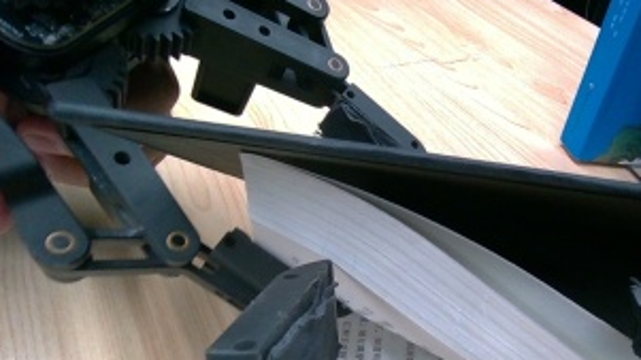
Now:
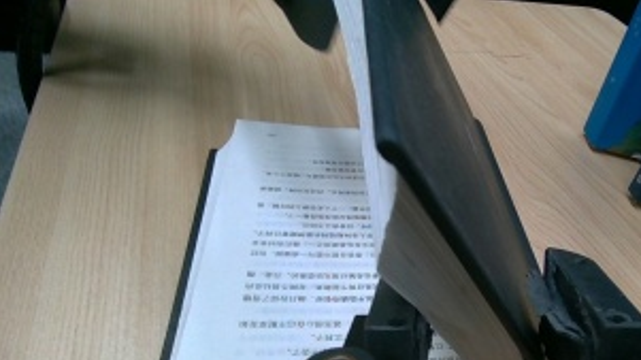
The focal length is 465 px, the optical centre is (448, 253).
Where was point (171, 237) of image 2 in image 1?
out of view
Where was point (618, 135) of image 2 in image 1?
[603, 143]
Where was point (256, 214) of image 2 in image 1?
hidden
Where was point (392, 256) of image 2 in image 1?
moved
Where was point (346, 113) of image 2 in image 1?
hidden
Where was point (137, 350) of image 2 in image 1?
out of view
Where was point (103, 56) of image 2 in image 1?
out of view
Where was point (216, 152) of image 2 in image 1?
hidden
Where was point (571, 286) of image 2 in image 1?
on the gripper
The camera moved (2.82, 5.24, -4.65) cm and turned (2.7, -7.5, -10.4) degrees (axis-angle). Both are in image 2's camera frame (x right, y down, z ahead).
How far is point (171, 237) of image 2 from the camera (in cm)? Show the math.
In image 1: out of view, so can't triangulate
Estimated depth ≈ 22.2 cm
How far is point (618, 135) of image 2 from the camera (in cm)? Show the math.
In image 1: (603, 143)
Lens distortion: small
With the camera's turn undone = (603, 143) rotated by (-2.7, 7.5, 10.4) degrees = (689, 197)
Shift in x = 689 - 618 = 71 px
Pixels from centre = 689 - 448 = 241 px
Depth = (focal length * move right - pixels from centre * move ahead) / shift = (465 * 2.82 - 241 * (-4.65)) / 71 = (1311.3 - (-1120.65)) / 71 = 2431.95 / 71 = 34.3 cm
